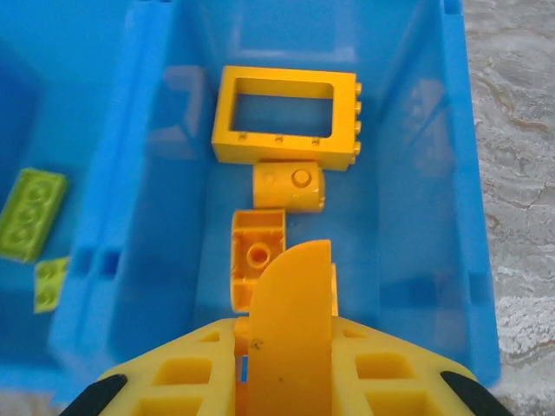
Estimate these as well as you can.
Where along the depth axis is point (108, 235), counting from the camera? about 0.13 m
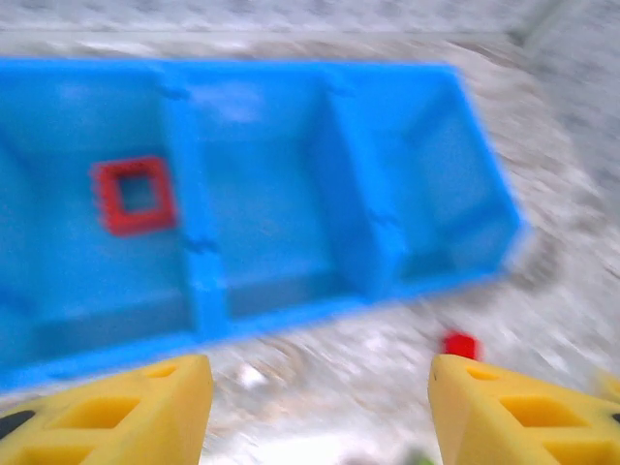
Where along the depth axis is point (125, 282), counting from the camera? about 0.35 m
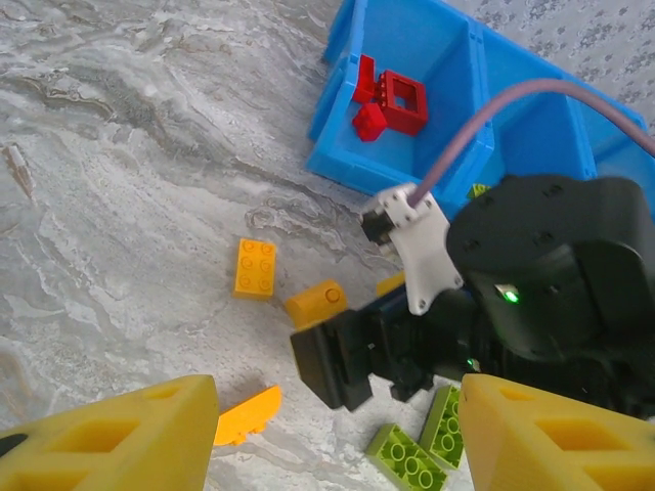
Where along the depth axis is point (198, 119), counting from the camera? about 0.40 m
